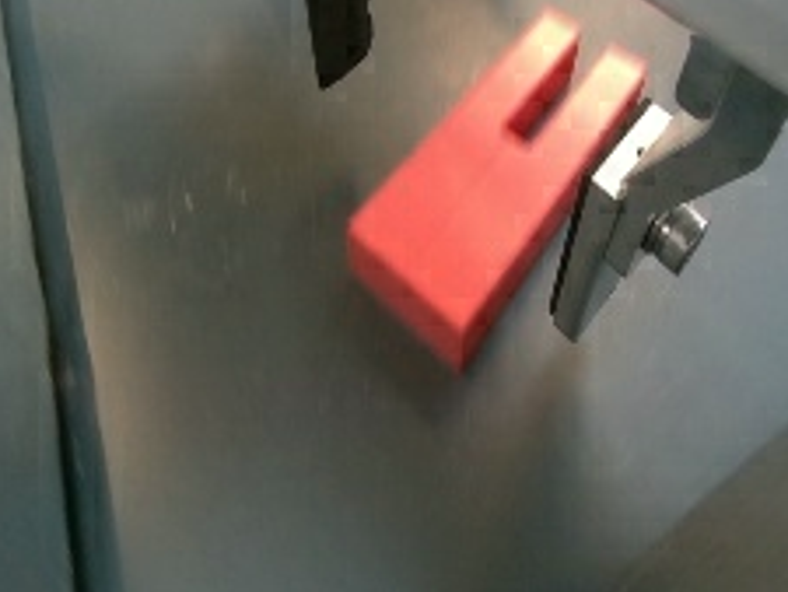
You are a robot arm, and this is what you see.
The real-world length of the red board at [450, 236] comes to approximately 9.9 cm.
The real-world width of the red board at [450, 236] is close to 4.1 cm.
